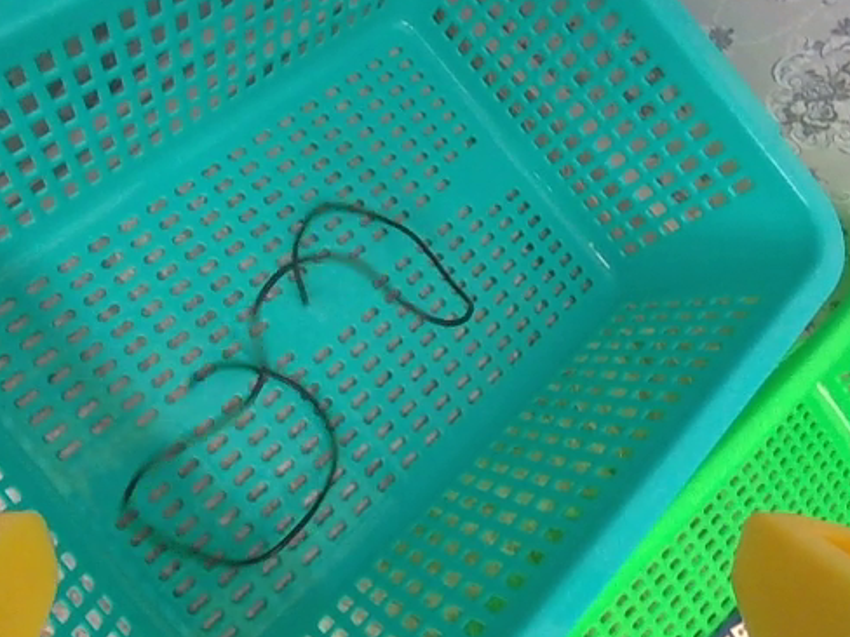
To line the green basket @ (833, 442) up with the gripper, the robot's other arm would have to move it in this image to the left.
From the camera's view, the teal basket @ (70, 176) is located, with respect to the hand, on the left.
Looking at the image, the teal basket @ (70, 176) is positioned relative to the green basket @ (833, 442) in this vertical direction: up.
